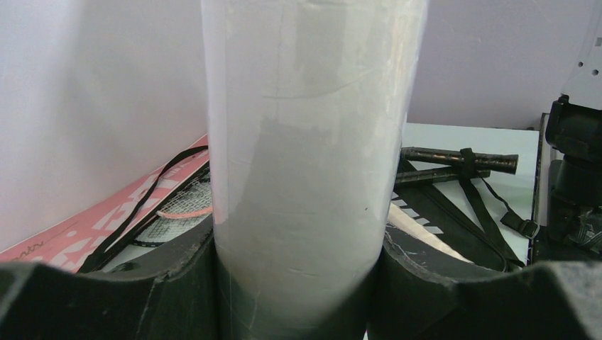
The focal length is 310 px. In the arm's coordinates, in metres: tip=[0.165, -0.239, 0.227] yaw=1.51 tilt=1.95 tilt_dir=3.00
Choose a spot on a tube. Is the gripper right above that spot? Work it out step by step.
Tube: pixel (310, 59)
Where the gripper would land: below the picture
Error right in the picture ≈ 0.018 m
Error up in the picture ≈ -0.059 m (as if seen from straight overhead; perspective puts the point's pixel above the landing spot)
Picture right, in the arm's axes = (cos(yaw), sin(yaw)) = (cos(1.51), sin(1.51)) = (0.061, 0.998)
Picture up, in the arm's axes = (-sin(yaw), cos(yaw)) = (-0.998, 0.061)
Move = error right * picture right + error up * picture up = 0.018 * (0.061, 0.998) + (-0.059) * (-0.998, 0.061) = (0.060, 0.014) m
Target = tip + move = (0.165, -0.239) + (0.060, 0.014) = (0.225, -0.225) m
Distance to move = sqrt(0.060^2 + 0.014^2) = 0.062 m
Lined up (within 0.02 m)? 0.062 >= 0.02, so no
